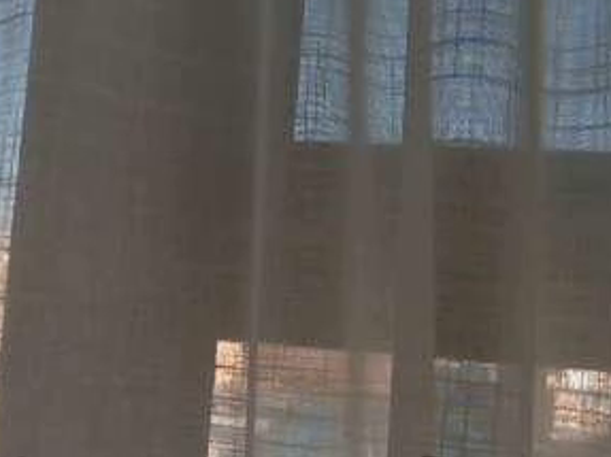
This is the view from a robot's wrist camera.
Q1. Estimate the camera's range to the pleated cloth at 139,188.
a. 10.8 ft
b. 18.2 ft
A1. a. 10.8 ft

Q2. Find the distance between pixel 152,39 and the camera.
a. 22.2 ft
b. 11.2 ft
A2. b. 11.2 ft

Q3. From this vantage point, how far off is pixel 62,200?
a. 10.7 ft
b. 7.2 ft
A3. a. 10.7 ft

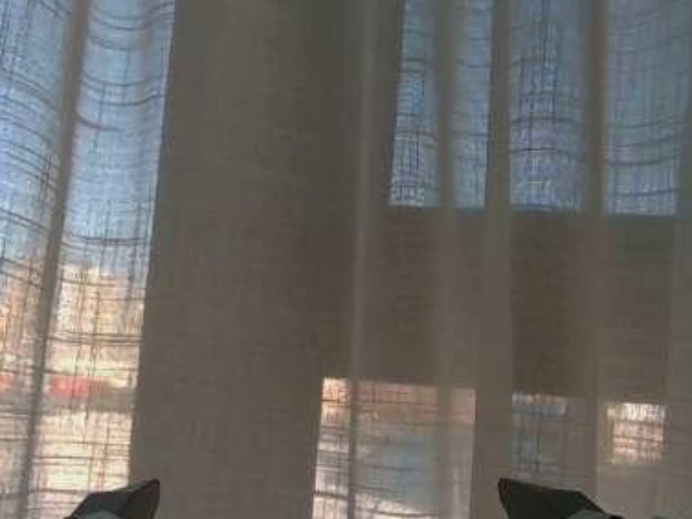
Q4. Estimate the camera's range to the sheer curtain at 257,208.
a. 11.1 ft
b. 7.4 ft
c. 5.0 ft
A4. a. 11.1 ft

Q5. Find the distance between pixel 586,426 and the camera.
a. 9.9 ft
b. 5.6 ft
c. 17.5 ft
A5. a. 9.9 ft

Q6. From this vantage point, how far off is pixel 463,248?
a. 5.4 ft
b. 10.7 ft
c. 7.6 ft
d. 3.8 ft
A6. b. 10.7 ft

